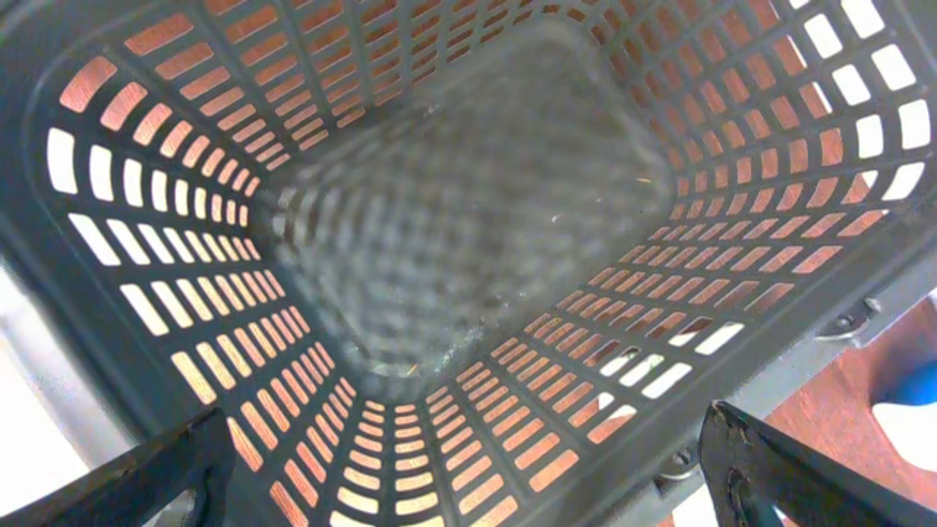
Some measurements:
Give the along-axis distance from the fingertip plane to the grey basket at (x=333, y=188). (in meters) The grey basket at (x=333, y=188) lies ahead of the gripper tips, along the gripper axis, by 0.331 m.
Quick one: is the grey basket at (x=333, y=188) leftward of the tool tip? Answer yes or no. Yes
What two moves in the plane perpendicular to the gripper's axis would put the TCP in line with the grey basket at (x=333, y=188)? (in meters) To center the grey basket at (x=333, y=188) on the tool axis, the gripper moves 0.120 m left and 0.050 m down.
